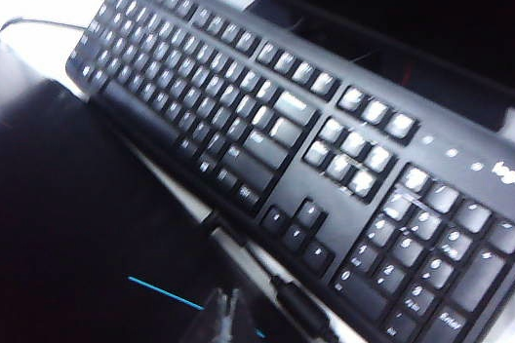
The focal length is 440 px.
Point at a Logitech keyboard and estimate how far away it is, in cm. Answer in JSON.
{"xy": [409, 214], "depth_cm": 24.6}
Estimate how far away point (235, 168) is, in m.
0.300
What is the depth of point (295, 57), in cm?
31.1
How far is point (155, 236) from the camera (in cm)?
31.4
